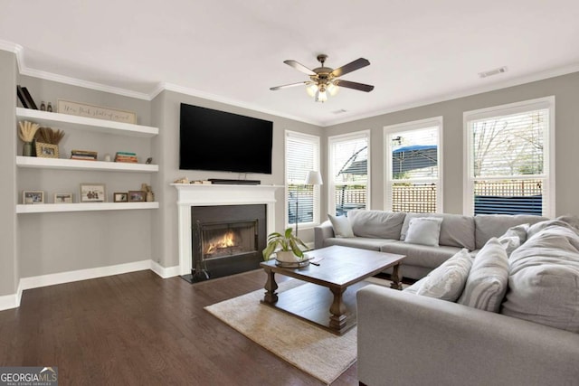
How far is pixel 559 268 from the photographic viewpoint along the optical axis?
1.16m

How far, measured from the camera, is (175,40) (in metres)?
2.80

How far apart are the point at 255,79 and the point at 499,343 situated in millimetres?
3599

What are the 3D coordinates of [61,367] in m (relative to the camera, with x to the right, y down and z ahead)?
(-1.54, 1.18, 1.93)

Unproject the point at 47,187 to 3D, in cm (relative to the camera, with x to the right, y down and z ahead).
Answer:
(-301, -7, 355)

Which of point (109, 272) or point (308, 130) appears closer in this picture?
point (109, 272)

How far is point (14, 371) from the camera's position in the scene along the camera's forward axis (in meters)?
1.88

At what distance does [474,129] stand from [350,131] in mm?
2125

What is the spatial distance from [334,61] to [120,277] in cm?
391

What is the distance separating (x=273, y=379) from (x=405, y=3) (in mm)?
2909

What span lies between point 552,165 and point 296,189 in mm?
3816

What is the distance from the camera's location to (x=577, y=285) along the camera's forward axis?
1.09m

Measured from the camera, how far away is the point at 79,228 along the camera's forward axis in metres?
3.78

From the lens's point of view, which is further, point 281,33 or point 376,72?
point 376,72

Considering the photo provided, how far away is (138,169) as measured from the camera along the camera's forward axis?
3.96m

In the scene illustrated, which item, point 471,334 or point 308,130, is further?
point 308,130

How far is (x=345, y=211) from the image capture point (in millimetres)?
5852

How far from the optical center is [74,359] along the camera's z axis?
2.02 meters

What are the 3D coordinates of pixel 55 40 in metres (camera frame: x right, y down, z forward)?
(-2.28, -1.49, 2.78)

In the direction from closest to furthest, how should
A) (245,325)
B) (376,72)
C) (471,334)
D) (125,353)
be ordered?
1. (471,334)
2. (125,353)
3. (245,325)
4. (376,72)

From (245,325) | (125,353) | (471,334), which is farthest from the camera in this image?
(245,325)

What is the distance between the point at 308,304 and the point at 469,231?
2476 mm

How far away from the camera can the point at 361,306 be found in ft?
5.13
